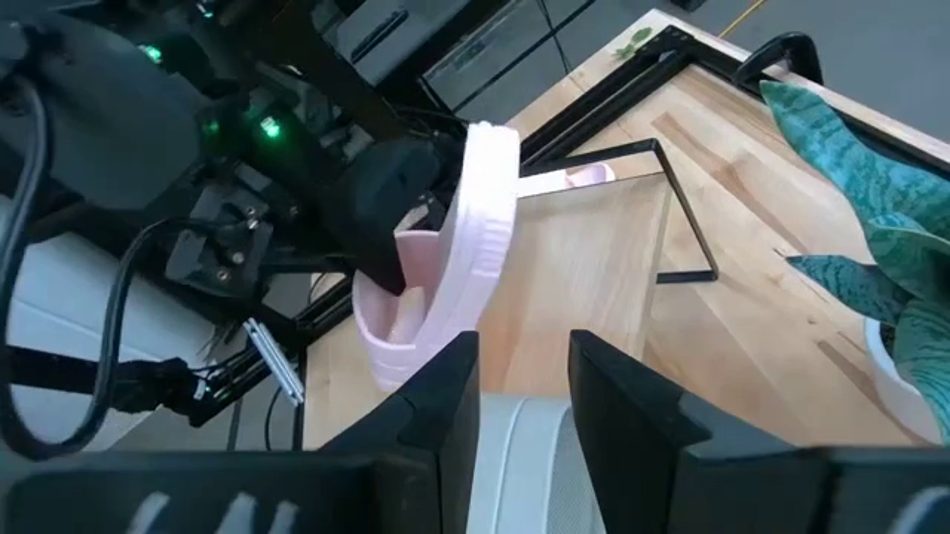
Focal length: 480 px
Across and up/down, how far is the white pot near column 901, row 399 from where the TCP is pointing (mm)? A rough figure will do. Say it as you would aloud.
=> two hundred forty-two millimetres right / one hundred twenty-one millimetres down
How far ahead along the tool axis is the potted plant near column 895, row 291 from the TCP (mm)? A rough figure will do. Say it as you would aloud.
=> one hundred twenty-three millimetres
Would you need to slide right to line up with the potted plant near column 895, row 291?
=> yes
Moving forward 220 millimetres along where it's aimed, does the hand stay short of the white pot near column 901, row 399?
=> no
